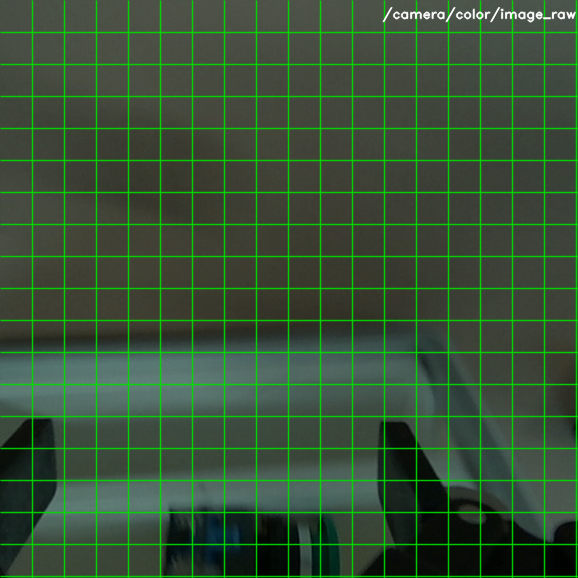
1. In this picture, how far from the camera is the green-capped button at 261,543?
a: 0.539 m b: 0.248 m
b
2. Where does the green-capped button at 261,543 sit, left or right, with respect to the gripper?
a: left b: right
b
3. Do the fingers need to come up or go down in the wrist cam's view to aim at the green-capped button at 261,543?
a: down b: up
a
